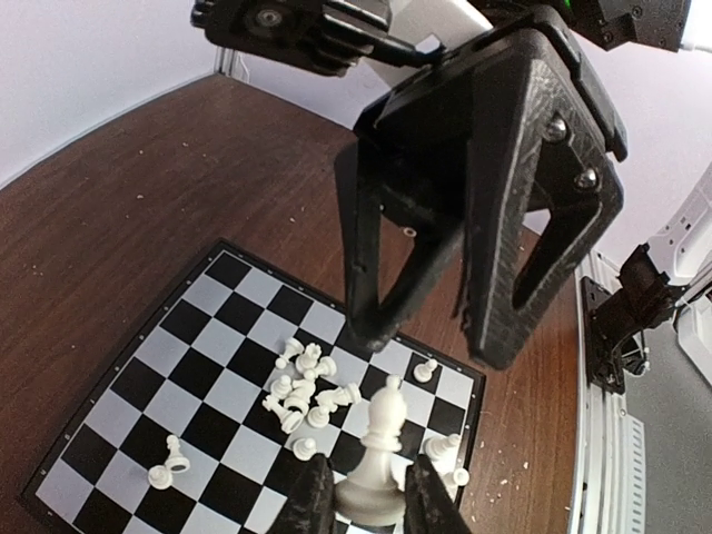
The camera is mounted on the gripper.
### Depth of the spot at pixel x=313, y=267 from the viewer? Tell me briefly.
Estimated at 36.8 cm.

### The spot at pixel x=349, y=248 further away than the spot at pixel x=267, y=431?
no

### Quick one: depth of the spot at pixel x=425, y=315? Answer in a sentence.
Its depth is about 37.8 cm.

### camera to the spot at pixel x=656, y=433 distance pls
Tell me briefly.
Close to 37.8 cm.

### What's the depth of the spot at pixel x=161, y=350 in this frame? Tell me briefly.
About 24.6 cm.

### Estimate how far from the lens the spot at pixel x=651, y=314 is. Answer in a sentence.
The spot at pixel x=651, y=314 sits about 36.6 cm away.

